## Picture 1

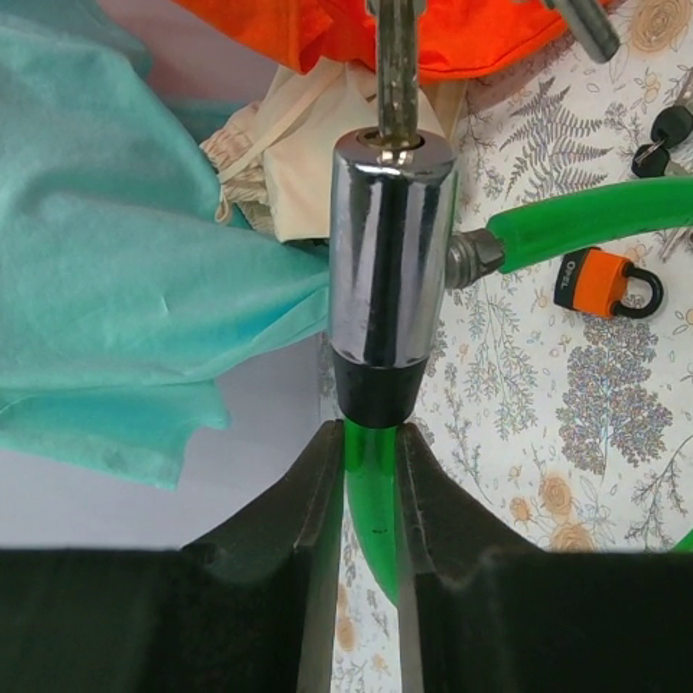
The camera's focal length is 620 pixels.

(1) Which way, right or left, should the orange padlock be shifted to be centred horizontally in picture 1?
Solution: left
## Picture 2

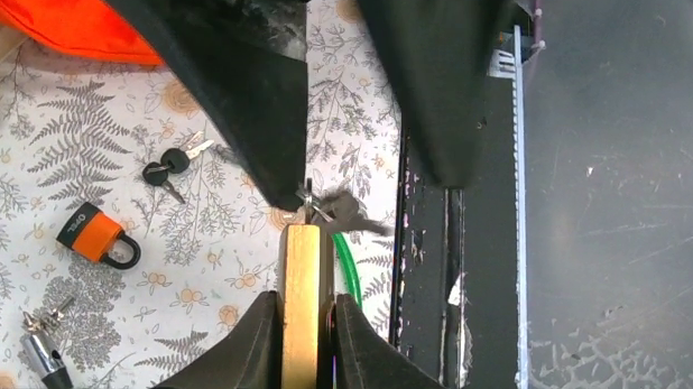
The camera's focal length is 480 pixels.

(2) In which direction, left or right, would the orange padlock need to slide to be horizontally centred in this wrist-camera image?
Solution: right
